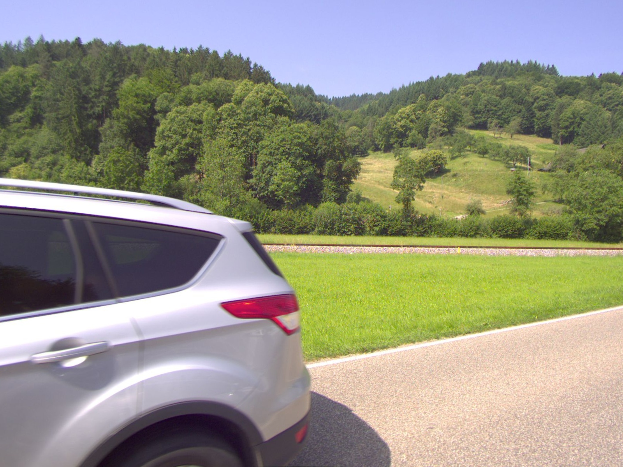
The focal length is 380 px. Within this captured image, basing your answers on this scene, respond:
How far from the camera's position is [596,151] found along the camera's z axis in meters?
72.4

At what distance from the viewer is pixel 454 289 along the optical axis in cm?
1362

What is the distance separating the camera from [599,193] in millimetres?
63752

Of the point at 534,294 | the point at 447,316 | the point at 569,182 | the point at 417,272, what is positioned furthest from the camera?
the point at 569,182

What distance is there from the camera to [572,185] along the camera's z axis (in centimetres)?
6788

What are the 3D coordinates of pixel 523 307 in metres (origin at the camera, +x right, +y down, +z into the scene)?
(4.67, 1.58, 8.61)

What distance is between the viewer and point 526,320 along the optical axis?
735 cm

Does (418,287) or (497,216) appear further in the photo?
(497,216)

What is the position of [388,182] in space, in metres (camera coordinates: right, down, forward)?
(14.26, -9.22, 72.26)

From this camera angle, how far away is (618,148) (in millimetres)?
70852

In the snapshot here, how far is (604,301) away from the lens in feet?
31.8

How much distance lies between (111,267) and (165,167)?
71.1 m

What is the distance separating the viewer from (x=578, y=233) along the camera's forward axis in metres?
68.9

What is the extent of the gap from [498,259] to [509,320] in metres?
20.3

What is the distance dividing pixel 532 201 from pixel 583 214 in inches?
302

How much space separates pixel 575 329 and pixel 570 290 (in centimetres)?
742

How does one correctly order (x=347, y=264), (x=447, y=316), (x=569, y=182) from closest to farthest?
(x=347, y=264) → (x=447, y=316) → (x=569, y=182)

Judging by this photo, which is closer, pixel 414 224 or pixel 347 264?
pixel 347 264

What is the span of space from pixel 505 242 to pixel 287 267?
1981 inches

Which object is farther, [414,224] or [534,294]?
[414,224]

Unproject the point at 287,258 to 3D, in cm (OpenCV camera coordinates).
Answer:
(-13, 12, 199)

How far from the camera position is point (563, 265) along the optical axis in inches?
931

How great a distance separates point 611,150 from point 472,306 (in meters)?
79.9
